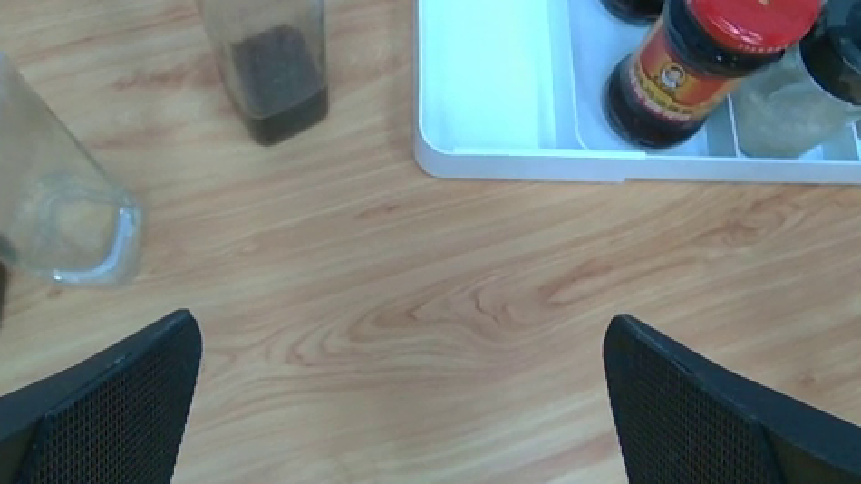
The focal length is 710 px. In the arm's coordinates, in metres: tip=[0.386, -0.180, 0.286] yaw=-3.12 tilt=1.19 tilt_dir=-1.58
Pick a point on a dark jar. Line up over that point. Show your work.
Dark jar: pixel (745, 0)
Where the gripper would land: (374, 428)
Error right in the image: about 0.172 m
Error up in the image: about 0.189 m
Image right, in the arm's axes = (cos(yaw), sin(yaw)) = (cos(-3.12), sin(-3.12)) = (-1.000, -0.022)
Image up, in the arm's axes = (-sin(yaw), cos(yaw)) = (0.022, -1.000)
Move = error right * image right + error up * image up = 0.172 * (-1.000, -0.022) + 0.189 * (0.022, -1.000) = (-0.168, -0.193) m
New position = tip + move = (0.386, -0.180) + (-0.168, -0.193) = (0.218, -0.373) m
Distance to move = sqrt((-0.168)^2 + (-0.193)^2) = 0.256 m
Lined up before moving (within 0.02 m)? 0.256 >= 0.02, so no
